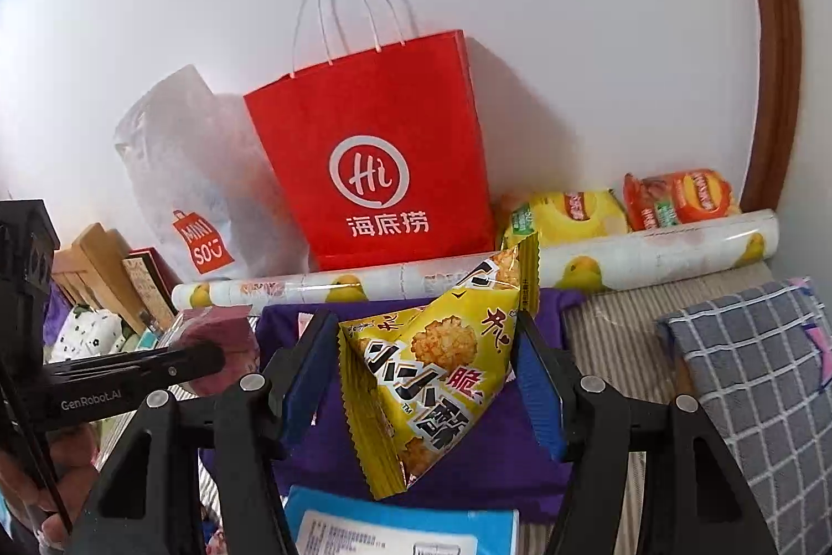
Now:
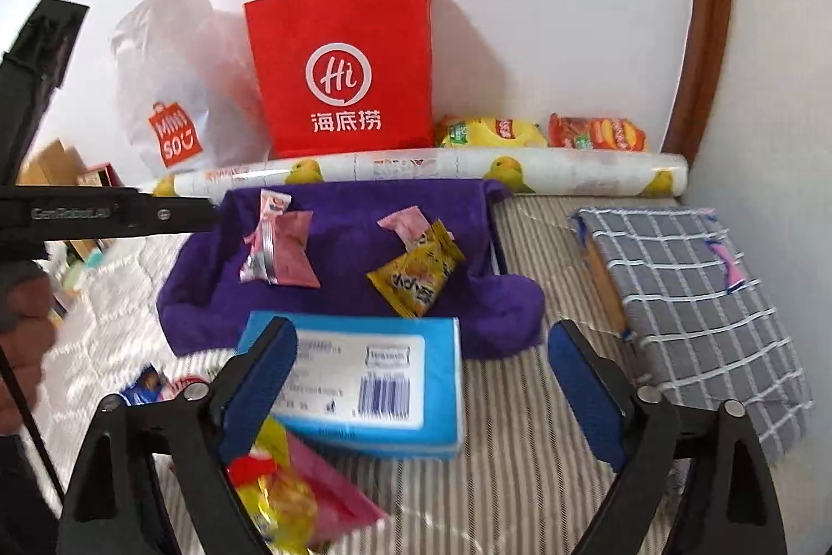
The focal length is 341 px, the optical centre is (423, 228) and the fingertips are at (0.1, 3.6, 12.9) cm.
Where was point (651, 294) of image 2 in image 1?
[744, 430]
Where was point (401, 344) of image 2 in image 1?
[451, 544]
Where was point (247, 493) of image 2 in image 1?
out of view
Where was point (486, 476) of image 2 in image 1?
out of view
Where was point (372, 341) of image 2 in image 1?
[420, 539]
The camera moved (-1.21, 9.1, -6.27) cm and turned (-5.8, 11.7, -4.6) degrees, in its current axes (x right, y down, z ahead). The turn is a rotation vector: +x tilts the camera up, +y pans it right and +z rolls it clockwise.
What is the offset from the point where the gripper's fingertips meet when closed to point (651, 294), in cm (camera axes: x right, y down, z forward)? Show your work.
Same point in image 1: (744, 430)
Lens distortion: too large to triangulate
Depth by eye ≈ 25.3 cm
Right of the camera ≈ 20.5 cm
Down from the camera ≈ 6.0 cm
From the fingertips = (right, down, depth) - fingertips = (20.5, 6.0, 25.3) - (0.1, 3.6, 12.9) = (20.4, 2.4, 12.4) cm
If I closed now, would that point be between the fingertips? no
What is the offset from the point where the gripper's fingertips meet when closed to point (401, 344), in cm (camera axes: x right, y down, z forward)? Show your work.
Same point in image 1: (451, 544)
Lens distortion: too large to triangulate
Depth by eye ≈ 20.9 cm
Right of the camera ≈ -1.4 cm
Down from the camera ≈ 7.5 cm
From the fingertips = (right, down, depth) - fingertips = (-1.4, 7.5, 20.9) - (0.1, 3.6, 12.9) = (-1.5, 3.9, 8.0) cm
If I closed now, would that point be between the fingertips? no
